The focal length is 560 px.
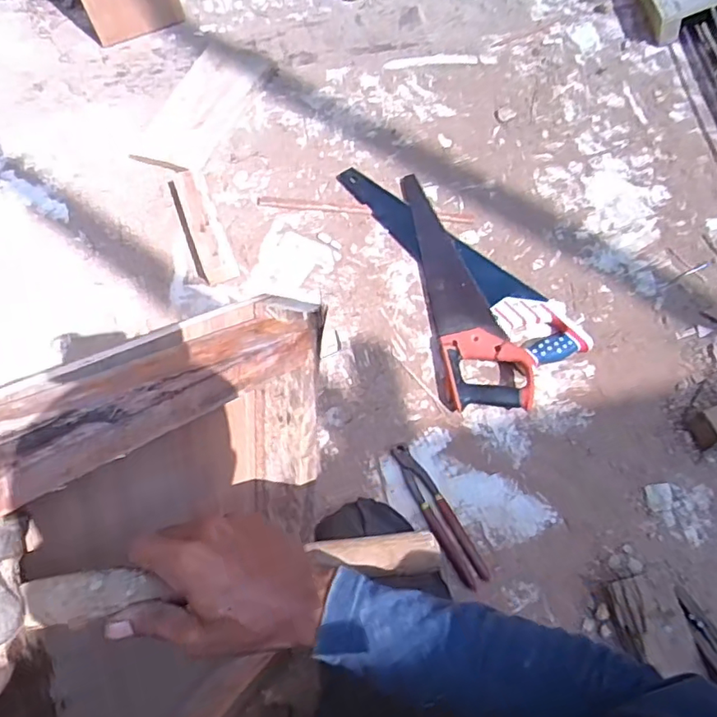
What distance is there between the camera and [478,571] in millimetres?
781

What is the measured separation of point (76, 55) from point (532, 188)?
3.507 ft

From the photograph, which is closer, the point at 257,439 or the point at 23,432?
the point at 23,432

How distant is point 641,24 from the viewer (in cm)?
121.5

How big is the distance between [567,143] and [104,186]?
3.020 feet

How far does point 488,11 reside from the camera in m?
1.29

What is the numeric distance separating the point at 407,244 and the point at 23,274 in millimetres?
711

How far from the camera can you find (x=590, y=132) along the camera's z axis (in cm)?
112.7

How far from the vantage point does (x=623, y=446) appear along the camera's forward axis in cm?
84.3

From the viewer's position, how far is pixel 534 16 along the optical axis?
50.44 inches

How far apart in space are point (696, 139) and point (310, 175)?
765 mm

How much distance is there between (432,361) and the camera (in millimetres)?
923

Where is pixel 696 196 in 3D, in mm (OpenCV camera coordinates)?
(630, -302, 1049)

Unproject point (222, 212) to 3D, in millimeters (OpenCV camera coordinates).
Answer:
(-258, -277, 1065)

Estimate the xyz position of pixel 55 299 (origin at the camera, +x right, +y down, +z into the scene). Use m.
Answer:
(-0.543, -0.105, 1.007)

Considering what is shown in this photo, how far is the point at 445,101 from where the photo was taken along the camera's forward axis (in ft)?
3.86

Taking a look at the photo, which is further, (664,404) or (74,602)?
(664,404)

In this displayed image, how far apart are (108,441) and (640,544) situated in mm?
721

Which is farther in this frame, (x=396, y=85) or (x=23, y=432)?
(x=396, y=85)

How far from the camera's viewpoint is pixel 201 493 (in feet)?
1.85

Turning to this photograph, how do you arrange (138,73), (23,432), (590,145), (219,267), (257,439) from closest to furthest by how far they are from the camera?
(23,432)
(257,439)
(219,267)
(590,145)
(138,73)

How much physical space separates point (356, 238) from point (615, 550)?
0.66 metres

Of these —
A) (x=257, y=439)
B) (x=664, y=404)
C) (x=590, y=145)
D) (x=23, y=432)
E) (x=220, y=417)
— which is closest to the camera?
(x=23, y=432)
